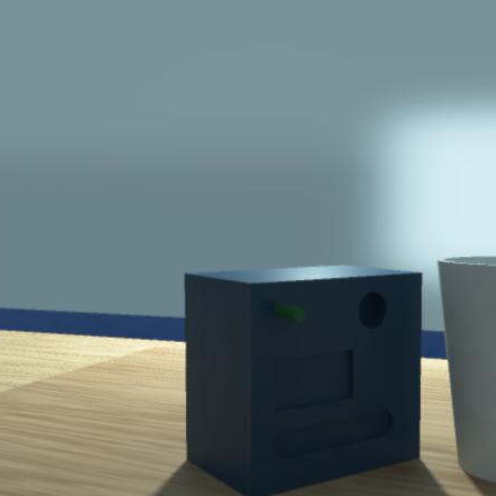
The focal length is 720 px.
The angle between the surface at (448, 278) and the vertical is 7 degrees.
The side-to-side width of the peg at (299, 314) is 0.7 cm.
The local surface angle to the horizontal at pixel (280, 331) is 90 degrees.
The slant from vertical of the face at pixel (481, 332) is 7 degrees.
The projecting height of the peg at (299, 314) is 1.5 cm.
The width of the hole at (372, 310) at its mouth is 1.9 cm.
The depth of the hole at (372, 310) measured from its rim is 1.1 cm.
